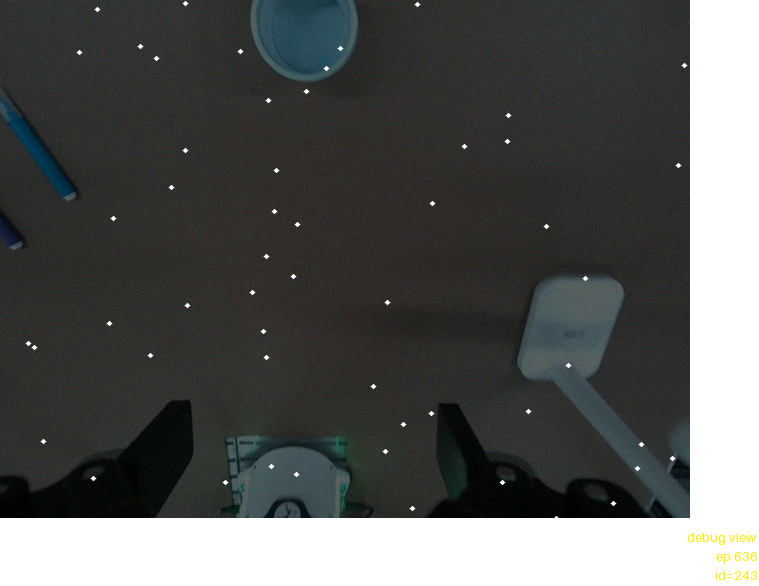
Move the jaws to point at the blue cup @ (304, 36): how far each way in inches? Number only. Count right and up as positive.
(-1.2, 10.3)
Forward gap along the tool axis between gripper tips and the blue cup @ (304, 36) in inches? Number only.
11.9
